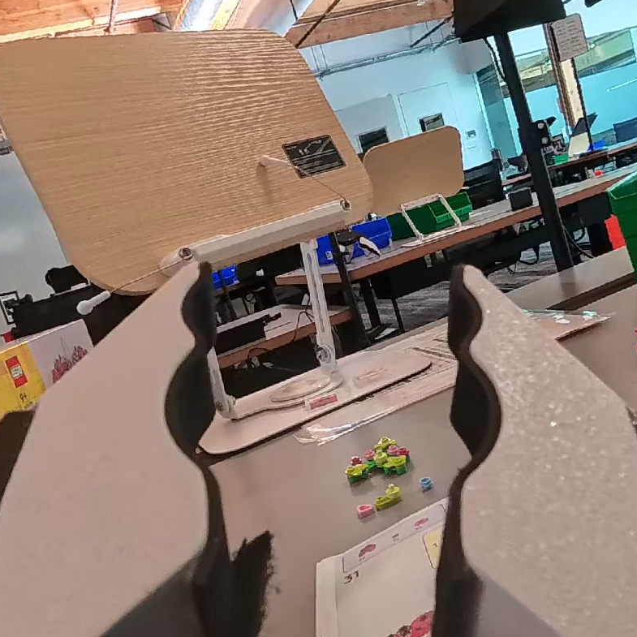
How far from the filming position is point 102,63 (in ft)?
1.920

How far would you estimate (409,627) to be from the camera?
0.237 meters

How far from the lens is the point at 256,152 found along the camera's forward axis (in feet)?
2.115

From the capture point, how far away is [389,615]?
25.1 centimetres

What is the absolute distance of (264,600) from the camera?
0.306 metres

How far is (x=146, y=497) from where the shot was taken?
0.079 meters

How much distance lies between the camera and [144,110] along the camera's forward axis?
591 mm
